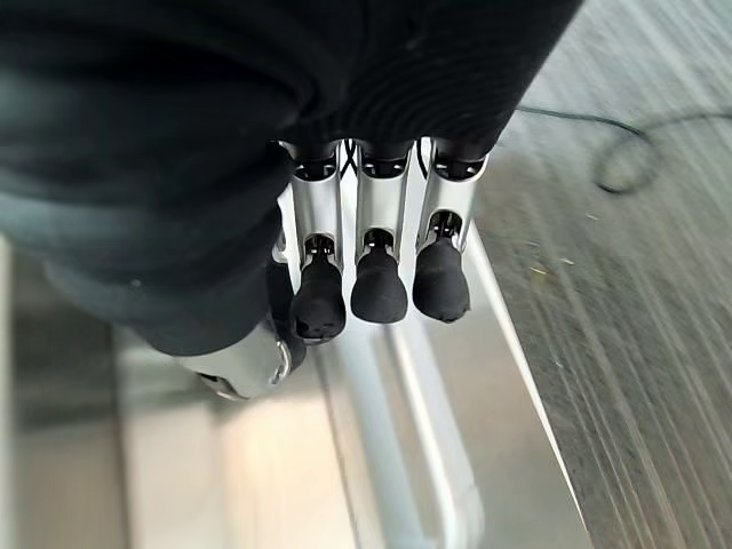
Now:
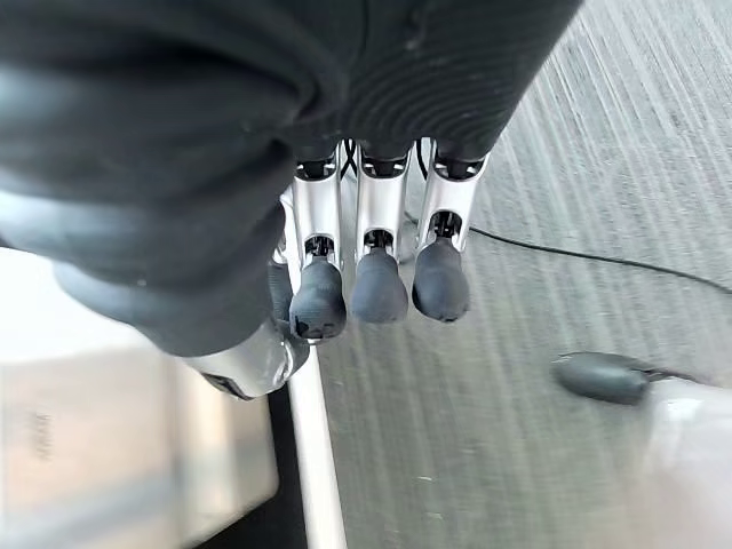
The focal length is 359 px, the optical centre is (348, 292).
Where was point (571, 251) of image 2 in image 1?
out of view
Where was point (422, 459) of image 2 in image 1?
[720, 426]
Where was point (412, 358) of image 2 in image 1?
[676, 292]
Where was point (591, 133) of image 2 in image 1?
out of view
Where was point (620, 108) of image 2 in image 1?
out of view
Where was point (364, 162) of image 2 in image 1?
on the gripper
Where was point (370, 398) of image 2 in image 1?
[615, 355]
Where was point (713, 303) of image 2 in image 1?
out of view
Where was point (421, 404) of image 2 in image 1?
[704, 352]
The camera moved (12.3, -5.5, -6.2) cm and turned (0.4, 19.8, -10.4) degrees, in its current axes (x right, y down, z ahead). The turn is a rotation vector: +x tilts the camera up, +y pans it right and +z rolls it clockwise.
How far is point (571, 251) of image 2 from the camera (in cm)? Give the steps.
Same point in image 1: out of view, so can't triangulate
Estimated depth ≈ 57.5 cm
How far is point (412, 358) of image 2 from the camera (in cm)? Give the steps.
Same point in image 1: (676, 292)
Lens distortion: small
Corrected for the turn = (676, 292) rotated by (-0.4, -19.8, 10.4) degrees = (494, 332)
Parallax in x = 494 - 412 = 82 px
Pixels from centre = 494 - 348 = 146 px
Depth = (focal length * move right - pixels from centre * move ahead) / parallax = (359 * 12.3 - 146 * (-6.2)) / 82 = (4415.7 - (-905.2)) / 82 = 5320.9 / 82 = 64.9 cm
